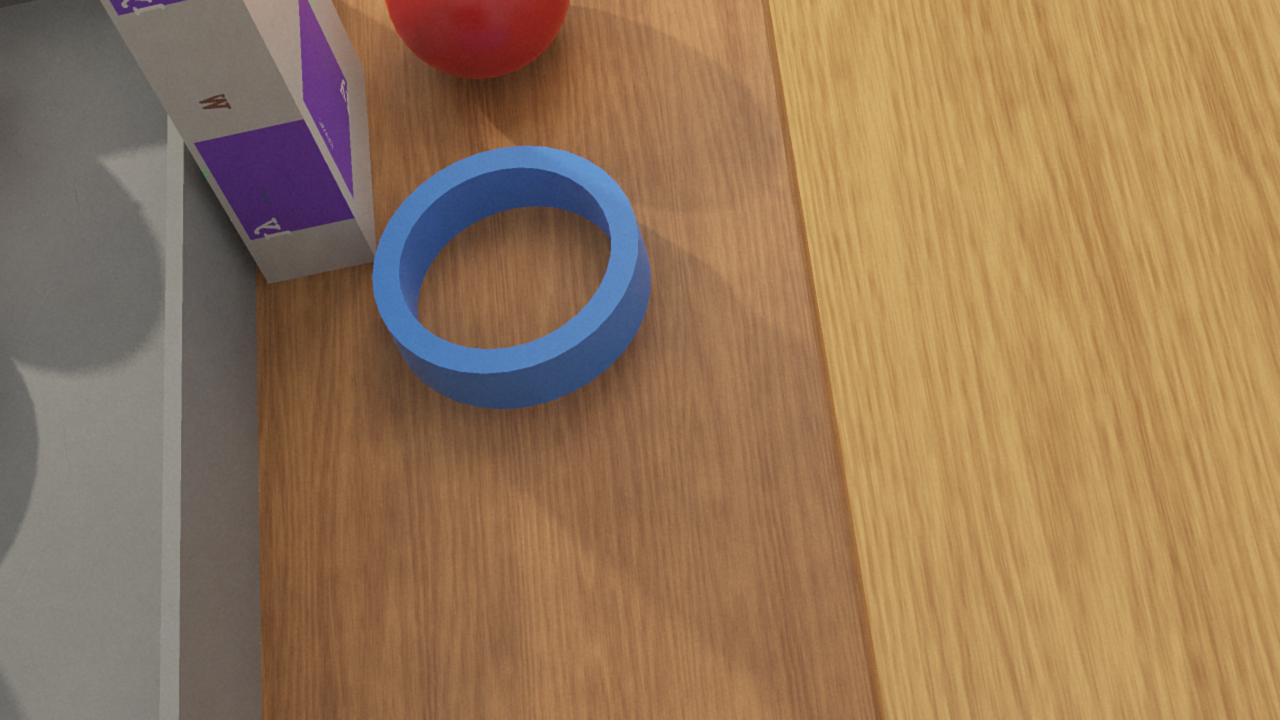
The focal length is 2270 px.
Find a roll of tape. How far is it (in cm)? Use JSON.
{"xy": [475, 201], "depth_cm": 82.1}
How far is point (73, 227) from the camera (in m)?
0.86
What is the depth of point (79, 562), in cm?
78.1
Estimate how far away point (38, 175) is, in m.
0.88
